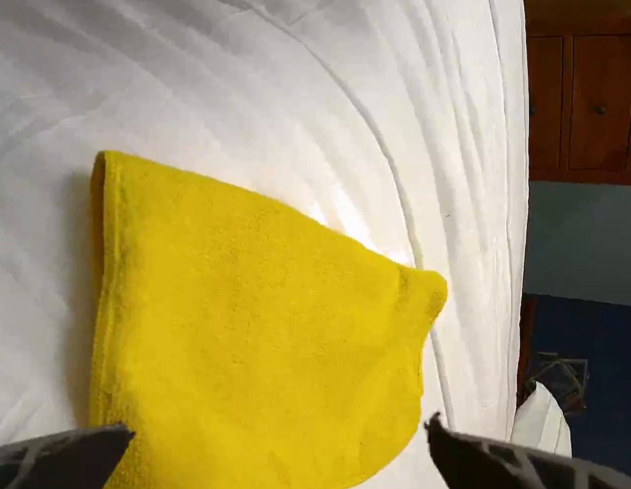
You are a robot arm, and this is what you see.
**Question:** Pixel (537, 412) is it farther from camera than pixel (607, 289)?
A) No
B) Yes
**Answer:** A

**Question:** Next: pixel (212, 172) or pixel (571, 334), which is closer to the camera?
A) pixel (571, 334)
B) pixel (212, 172)
**Answer:** B

**Question:** Is pixel (365, 274) nearer the camera than pixel (621, 81), or is it the reverse?
A) pixel (621, 81)
B) pixel (365, 274)
**Answer:** B

**Question:** What's the z-distance of pixel (286, 130) from the camera?
A) 0.17 m
B) 0.08 m
C) 0.25 m
D) 0.11 m
**Answer:** C

**Question:** Can you estimate how far pixel (286, 130) is from pixel (212, 172)?
A) 0.09 m
B) 0.06 m
**Answer:** B

**Question:** distance pixel (621, 81) and pixel (537, 412)
A) 0.53 m
B) 1.07 m
**Answer:** B

